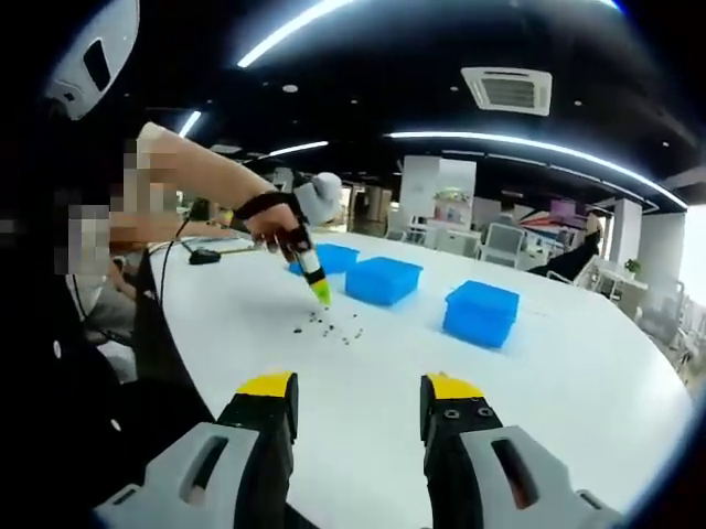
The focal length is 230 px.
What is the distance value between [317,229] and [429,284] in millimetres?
1038

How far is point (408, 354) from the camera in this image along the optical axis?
0.935 ft

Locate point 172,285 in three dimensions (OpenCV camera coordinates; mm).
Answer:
(-398, 38, 382)

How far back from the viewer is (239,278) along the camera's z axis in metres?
0.483

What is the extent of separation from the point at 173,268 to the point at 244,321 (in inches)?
14.61

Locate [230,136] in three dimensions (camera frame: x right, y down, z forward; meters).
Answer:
(-2.761, -2.853, 3.864)

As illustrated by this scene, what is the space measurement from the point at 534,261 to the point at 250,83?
4.440m

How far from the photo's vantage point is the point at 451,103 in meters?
2.262

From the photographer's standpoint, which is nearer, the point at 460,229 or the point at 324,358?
the point at 324,358

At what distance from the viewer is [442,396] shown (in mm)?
83

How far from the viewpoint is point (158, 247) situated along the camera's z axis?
67.1cm

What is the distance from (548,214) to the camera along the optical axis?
11.922 feet

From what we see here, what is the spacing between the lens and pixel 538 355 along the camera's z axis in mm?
272

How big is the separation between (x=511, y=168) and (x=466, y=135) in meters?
1.806

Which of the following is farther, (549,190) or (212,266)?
(549,190)

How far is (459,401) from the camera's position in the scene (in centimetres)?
7.7

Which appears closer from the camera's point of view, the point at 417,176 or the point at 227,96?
the point at 227,96
